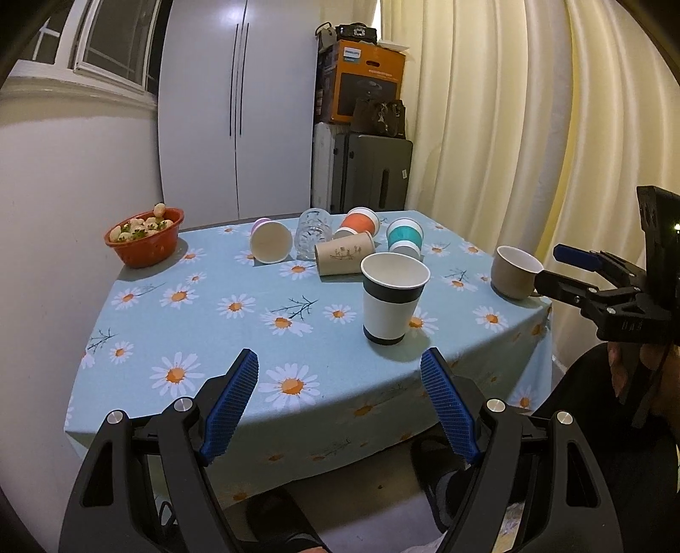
Prompt: Would moving the gripper rightward in the image take it from the pink-banded cup at (x=270, y=240) toward the beige mug?
Response: Yes.

Prompt: If a vertical crop line were drawn between the orange-banded cup at (x=358, y=223) and the beige mug, which side, left or right, should you keep to retain the beige mug?
Response: Right.

Prompt: Seen from the camera, which direction should I sweep my arm to get from the teal-banded cup at (x=404, y=237) over to the pink-banded cup at (x=270, y=240): left or right?
Response: Left.

